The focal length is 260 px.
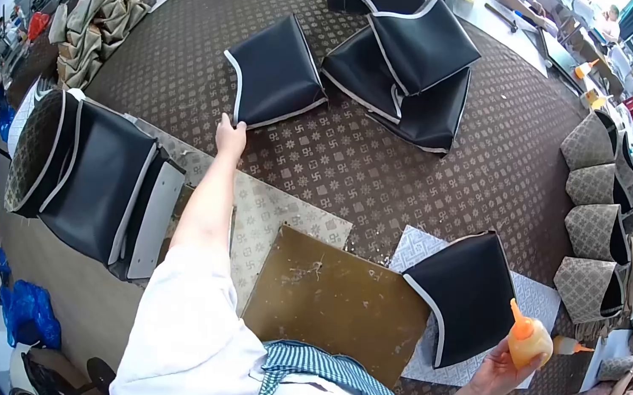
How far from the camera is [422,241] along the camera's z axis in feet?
1.92

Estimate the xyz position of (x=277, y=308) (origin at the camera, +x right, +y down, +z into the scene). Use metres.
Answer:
(-0.088, 0.243, 0.528)

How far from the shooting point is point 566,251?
56.9cm

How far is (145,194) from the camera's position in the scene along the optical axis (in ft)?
1.58

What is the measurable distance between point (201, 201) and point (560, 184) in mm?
1082

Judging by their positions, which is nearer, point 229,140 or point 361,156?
point 229,140

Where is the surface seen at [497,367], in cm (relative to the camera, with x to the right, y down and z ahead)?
(26.7, 27.3, 26.1)

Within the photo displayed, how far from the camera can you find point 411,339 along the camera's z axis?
51.7cm

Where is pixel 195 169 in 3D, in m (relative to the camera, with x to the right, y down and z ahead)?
(-0.308, -0.066, 0.609)

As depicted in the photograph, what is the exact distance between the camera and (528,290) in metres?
0.55

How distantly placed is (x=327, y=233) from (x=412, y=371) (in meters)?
0.41

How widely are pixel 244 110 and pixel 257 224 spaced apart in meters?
0.28

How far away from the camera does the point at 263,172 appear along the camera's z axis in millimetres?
613

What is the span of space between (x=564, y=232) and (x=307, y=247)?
87.7 centimetres

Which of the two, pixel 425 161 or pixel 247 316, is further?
pixel 425 161

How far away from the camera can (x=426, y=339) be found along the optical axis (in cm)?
52.5

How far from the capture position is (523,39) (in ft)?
2.51

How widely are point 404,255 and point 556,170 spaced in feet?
2.30

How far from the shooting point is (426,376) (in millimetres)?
496

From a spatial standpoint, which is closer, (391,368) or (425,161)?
(391,368)

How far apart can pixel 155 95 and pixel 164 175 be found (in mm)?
366
